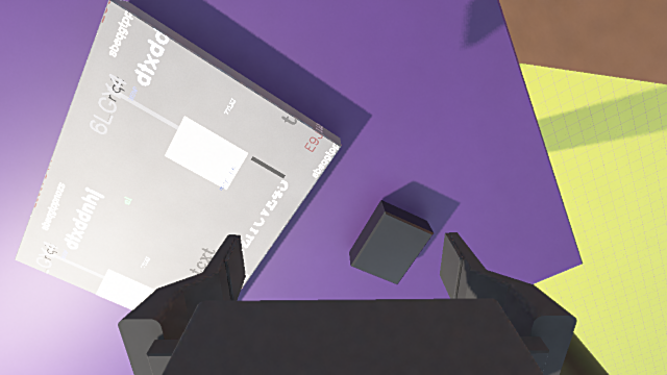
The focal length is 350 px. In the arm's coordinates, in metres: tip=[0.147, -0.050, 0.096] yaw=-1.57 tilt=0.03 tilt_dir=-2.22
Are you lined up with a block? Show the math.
Block: at (390, 243)
Going straight down, the gripper lands at: (335, 167)
Offset right in the picture ~ 0.039 m
Offset up in the picture ~ -0.052 m
Picture right, in the arm's axes = (cos(yaw), sin(yaw)) = (cos(-1.57), sin(-1.57)) = (0.001, -1.000)
Picture up, in the arm's axes = (-sin(yaw), cos(yaw)) = (1.000, 0.001)
Move = offset right * picture right + offset up * picture up = 0.039 * (0.001, -1.000) + (-0.052) * (1.000, 0.001) = (-0.052, -0.039) m
Goal = tip + move = (0.147, -0.050) + (-0.052, -0.039) = (0.095, -0.089) m
Distance to move = sqrt((-0.052)**2 + (-0.039)**2) = 0.065 m
Lined up (within 0.02 m)? 0.065 >= 0.02, so no
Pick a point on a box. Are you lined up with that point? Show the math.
Box: at (166, 165)
Going straight down, the gripper lands at: (335, 167)
Offset right in the picture ~ -0.112 m
Offset up in the picture ~ 0.011 m
Picture right, in the arm's axes = (cos(yaw), sin(yaw)) = (cos(-1.57), sin(-1.57)) = (0.001, -1.000)
Picture up, in the arm's axes = (-sin(yaw), cos(yaw)) = (1.000, 0.001)
Move = offset right * picture right + offset up * picture up = -0.112 * (0.001, -1.000) + 0.011 * (1.000, 0.001) = (0.011, 0.112) m
Goal = tip + move = (0.147, -0.050) + (0.011, 0.112) = (0.158, 0.062) m
Distance to move = sqrt(0.011**2 + 0.112**2) = 0.113 m
Lined up (within 0.02 m)? 0.113 >= 0.02, so no
